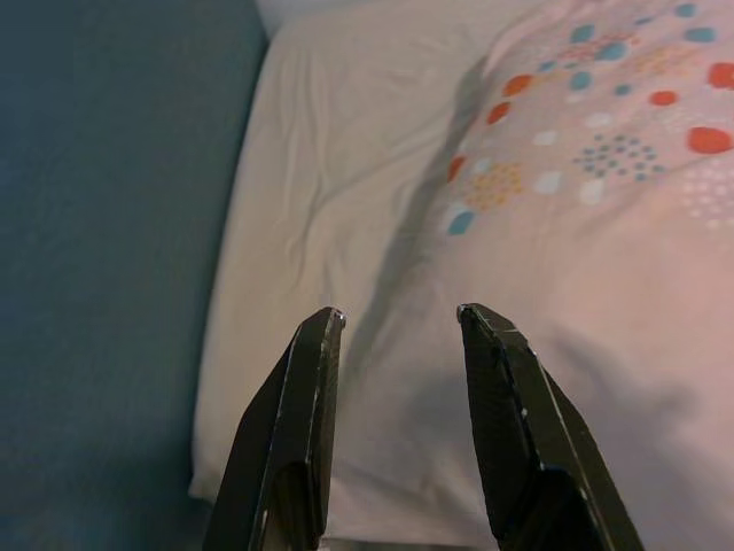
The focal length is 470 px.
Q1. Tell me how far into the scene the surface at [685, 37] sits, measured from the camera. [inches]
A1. 16.5 inches or so.

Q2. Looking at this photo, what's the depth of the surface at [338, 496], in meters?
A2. The camera is 0.389 meters from the surface at [338, 496].

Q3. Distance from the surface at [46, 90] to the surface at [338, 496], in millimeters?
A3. roughly 371 millimeters

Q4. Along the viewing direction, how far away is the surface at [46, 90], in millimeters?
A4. Around 313 millimeters.

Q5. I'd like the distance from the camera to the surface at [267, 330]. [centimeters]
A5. Approximately 51.7 centimeters.

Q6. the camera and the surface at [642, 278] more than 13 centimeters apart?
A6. Yes.

